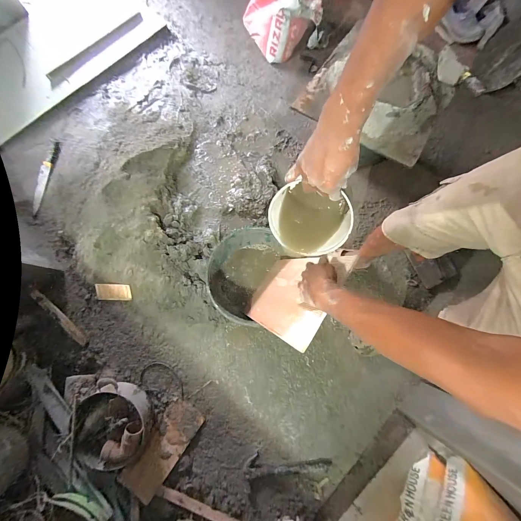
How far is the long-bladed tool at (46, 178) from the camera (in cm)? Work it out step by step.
Edge pixels: (60, 142), (33, 216)
Real size across the view ≈ 38.1 cm
Apparent size = √((60 - 33)² + (216 - 142)²) = 79 px
Focal length ≈ 240 px
Distance = focal length · real size / apparent size = 240 · 38.1 / 79 = 115.7 cm
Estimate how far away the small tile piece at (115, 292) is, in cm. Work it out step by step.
Edge pixels: (95, 292), (131, 292)
Real size across the view ≈ 15.7 cm
Apparent size = 131 - 95 = 36 px
Distance = focal length · real size / apparent size = 240 · 15.7 / 36 = 104.7 cm
